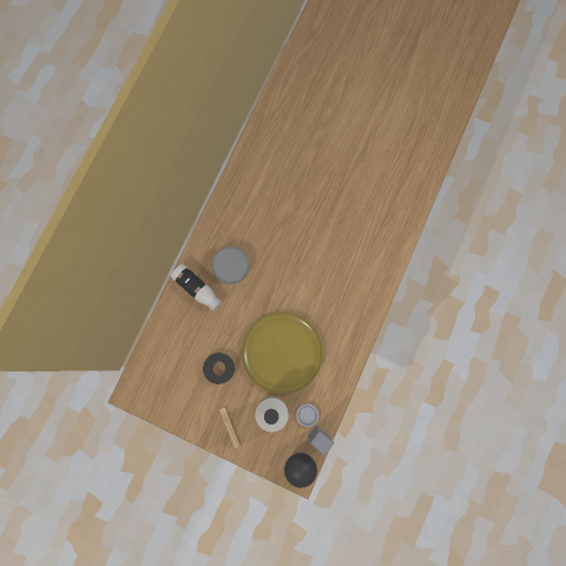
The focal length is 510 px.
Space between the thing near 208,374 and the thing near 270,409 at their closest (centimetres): 8.6 cm
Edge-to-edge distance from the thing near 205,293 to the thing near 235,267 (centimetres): 2.8 cm
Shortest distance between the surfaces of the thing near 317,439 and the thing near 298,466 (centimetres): 2.6 cm
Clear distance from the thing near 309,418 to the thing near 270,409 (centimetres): 1.9 cm
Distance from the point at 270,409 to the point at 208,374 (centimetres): 20.1 cm
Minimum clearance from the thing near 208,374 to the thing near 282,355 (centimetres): 2.0 cm
